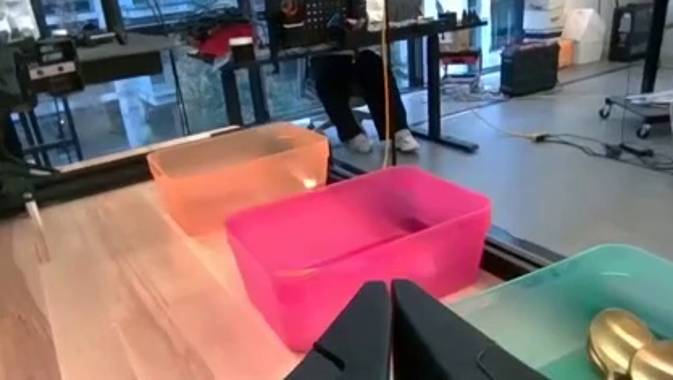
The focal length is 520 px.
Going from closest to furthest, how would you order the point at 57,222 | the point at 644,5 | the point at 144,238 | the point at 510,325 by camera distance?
1. the point at 510,325
2. the point at 144,238
3. the point at 57,222
4. the point at 644,5

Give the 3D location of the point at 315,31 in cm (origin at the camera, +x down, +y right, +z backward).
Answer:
(-72.7, -9.6, -243.5)

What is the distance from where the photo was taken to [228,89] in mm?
2627

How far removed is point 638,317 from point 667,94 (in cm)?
367.7

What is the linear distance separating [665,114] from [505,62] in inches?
56.33

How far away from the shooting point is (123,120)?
343.8 cm

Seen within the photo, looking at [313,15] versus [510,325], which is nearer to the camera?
[510,325]

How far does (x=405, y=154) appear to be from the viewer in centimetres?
333.2

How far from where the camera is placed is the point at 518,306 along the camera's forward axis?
29.9 cm

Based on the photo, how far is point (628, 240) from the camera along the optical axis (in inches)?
83.22

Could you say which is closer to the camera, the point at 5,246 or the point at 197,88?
the point at 5,246

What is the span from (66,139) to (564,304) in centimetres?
357.5

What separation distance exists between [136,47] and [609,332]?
1.045 m

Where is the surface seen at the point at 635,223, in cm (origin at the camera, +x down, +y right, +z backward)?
(14.8, 129.8, -224.0)

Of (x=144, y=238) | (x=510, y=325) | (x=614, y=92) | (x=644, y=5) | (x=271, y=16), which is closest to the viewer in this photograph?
(x=510, y=325)

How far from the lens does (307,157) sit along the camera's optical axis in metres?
0.585

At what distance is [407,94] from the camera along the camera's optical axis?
3.985 meters

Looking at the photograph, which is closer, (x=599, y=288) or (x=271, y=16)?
(x=599, y=288)

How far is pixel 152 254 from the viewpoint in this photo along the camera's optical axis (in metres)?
0.519

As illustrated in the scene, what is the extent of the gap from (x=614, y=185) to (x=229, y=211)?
2.583 m

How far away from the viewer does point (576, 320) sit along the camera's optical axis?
31.7 centimetres

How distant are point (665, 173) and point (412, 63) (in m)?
1.891

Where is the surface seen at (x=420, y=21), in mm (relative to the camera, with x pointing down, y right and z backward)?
(-919, 462, -2897)
